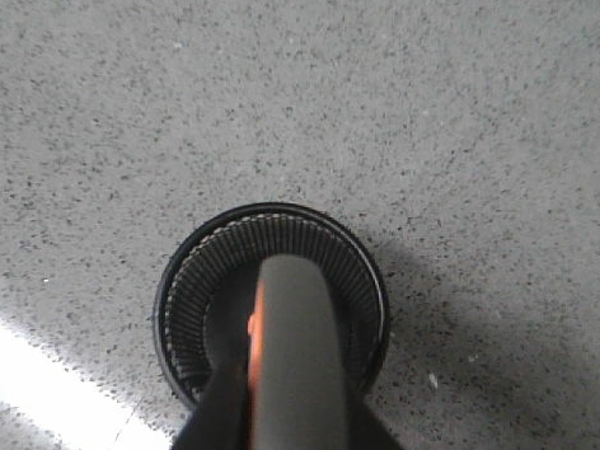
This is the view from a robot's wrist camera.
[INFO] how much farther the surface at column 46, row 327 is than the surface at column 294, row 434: 24.3 centimetres
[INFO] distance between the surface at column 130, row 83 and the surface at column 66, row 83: 3.6 centimetres
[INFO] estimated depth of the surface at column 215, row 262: 26.1 centimetres
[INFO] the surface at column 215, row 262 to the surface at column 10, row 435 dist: 14.6 centimetres
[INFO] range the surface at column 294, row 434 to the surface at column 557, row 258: 29.2 centimetres
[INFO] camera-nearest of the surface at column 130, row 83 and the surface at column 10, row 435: The surface at column 10, row 435
